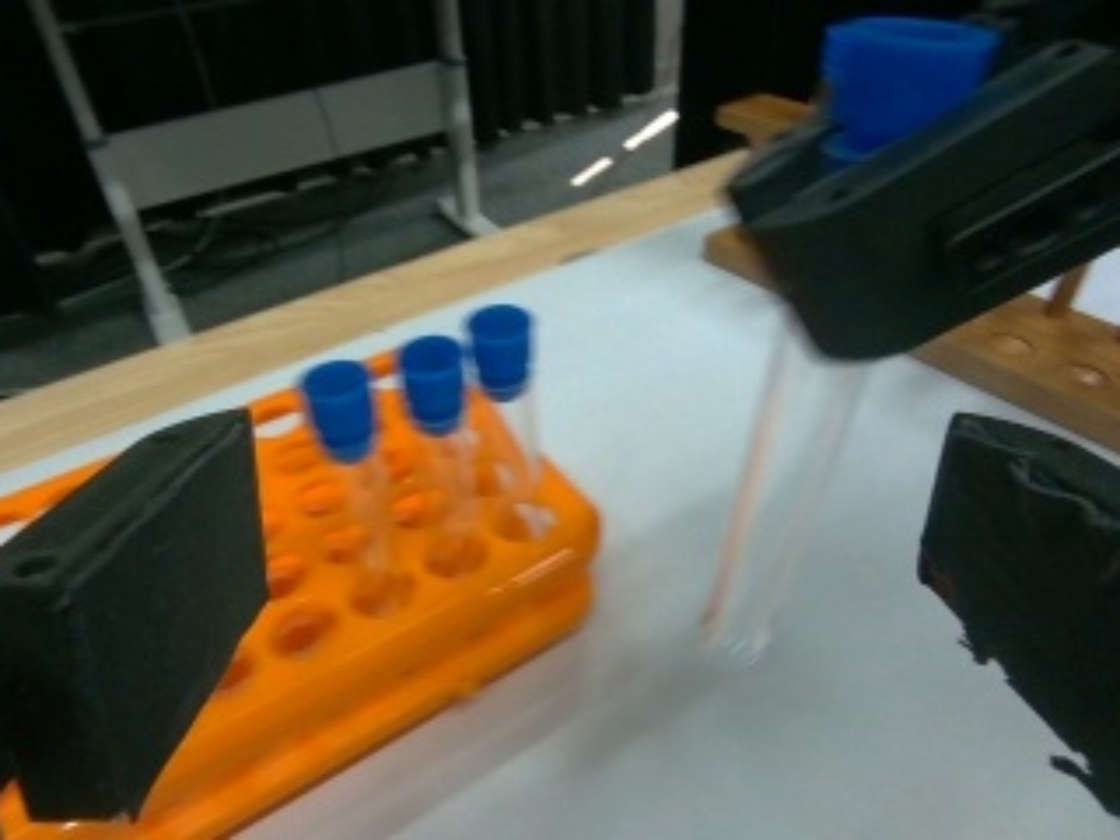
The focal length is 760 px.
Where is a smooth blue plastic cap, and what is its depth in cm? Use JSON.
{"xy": [498, 323], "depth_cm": 17.9}
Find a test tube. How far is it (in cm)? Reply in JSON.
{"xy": [432, 358], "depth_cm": 17.0}
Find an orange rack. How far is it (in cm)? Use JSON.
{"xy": [344, 673], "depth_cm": 18.9}
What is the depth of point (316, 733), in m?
0.200
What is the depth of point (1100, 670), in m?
0.066
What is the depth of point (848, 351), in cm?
9.7
